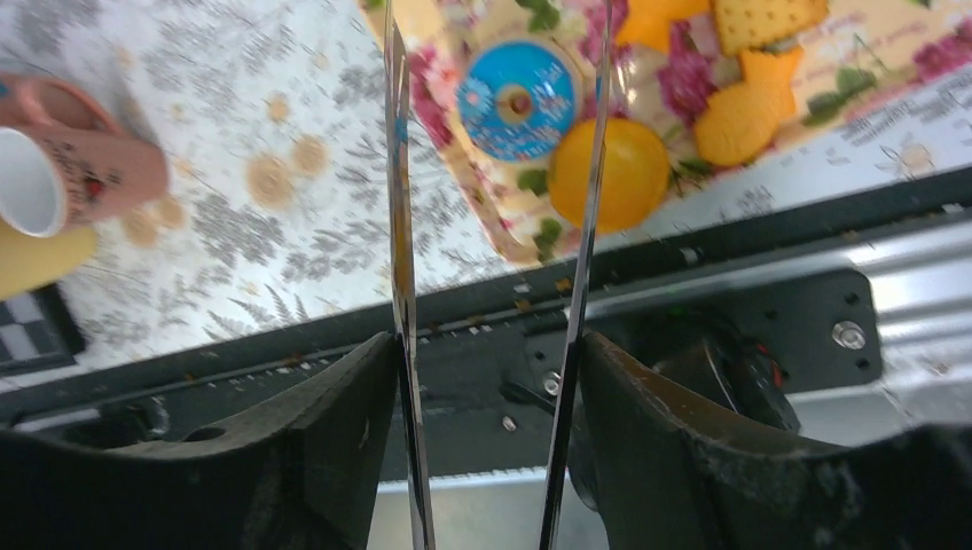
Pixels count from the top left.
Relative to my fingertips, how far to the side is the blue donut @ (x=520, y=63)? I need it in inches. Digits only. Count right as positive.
0.6
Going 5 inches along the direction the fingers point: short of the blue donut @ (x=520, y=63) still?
Yes.
